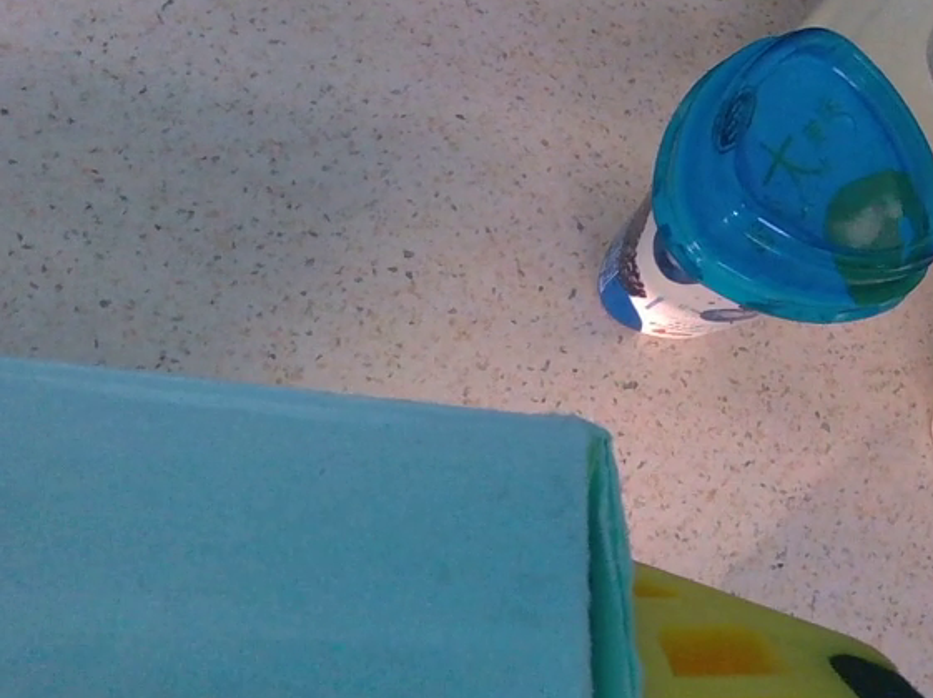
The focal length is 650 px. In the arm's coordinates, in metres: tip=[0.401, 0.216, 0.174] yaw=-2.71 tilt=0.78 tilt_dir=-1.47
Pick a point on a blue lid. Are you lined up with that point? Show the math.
Blue lid: at (800, 190)
Spot straight below the gripper: (412, 557)
Offset right in the image ~ 0.100 m
Offset up in the image ~ 0.107 m
Image right, in the arm's axes = (cos(yaw), sin(yaw)) = (cos(-2.71), sin(-2.71)) = (-0.908, -0.418)
Image up, in the arm's axes = (-sin(yaw), cos(yaw)) = (0.418, -0.908)
Move = offset right * image right + offset up * image up = 0.100 * (-0.908, -0.418) + 0.107 * (0.418, -0.908) = (-0.046, -0.139) m
New position = tip + move = (0.401, 0.216) + (-0.046, -0.139) = (0.355, 0.077) m
Distance to move = sqrt((-0.046)**2 + (-0.139)**2) = 0.146 m
Lined up (within 0.02 m)? 0.146 >= 0.02, so no
